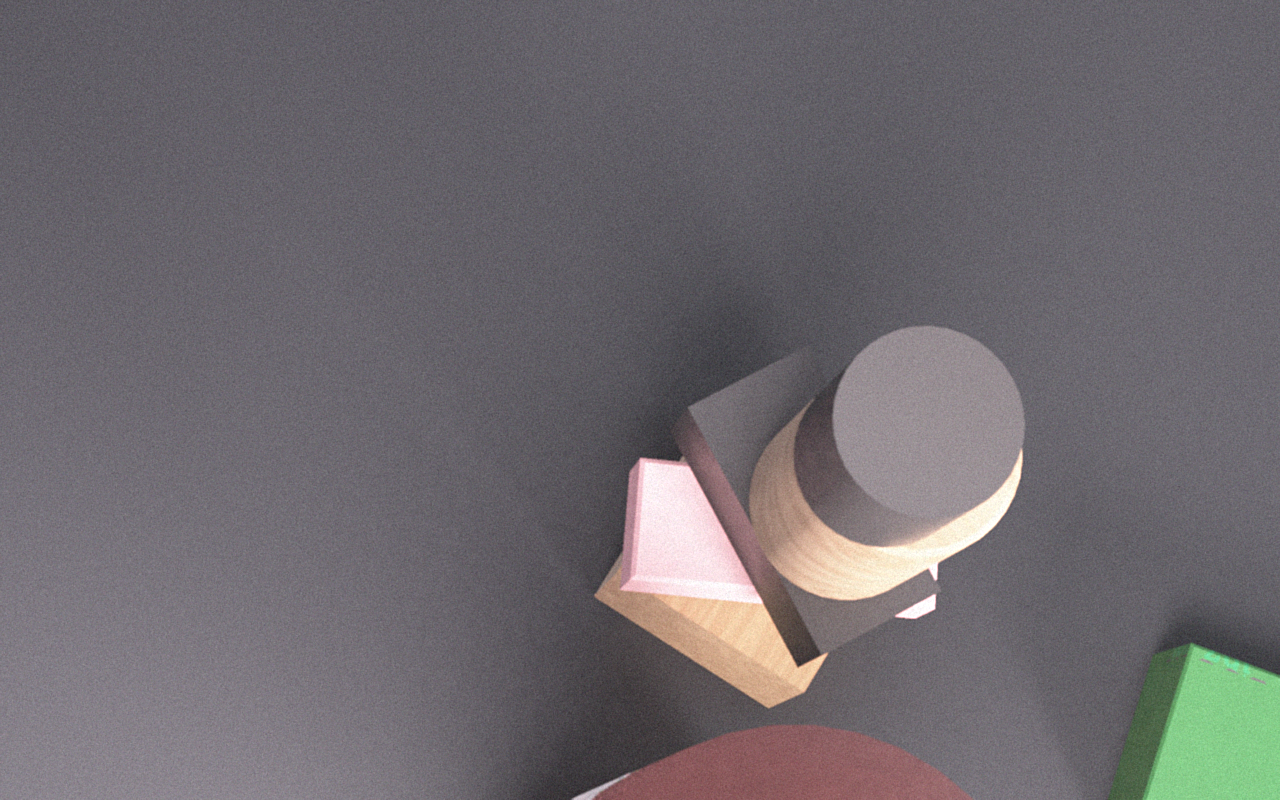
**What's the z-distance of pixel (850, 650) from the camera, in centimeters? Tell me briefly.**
Close to 75.7 centimetres.

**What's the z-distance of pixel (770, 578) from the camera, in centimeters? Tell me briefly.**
Close to 65.9 centimetres.

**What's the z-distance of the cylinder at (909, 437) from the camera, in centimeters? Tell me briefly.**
Close to 53.6 centimetres.

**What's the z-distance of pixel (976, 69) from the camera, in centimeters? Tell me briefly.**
Close to 78.8 centimetres.

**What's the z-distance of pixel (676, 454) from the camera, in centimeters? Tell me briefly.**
Close to 76.0 centimetres.

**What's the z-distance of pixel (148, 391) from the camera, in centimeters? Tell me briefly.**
Close to 74.7 centimetres.

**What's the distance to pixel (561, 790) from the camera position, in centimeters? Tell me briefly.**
About 74.2 centimetres from the camera.

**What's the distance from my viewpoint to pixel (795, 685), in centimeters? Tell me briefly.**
Somewhere near 70.1 centimetres.

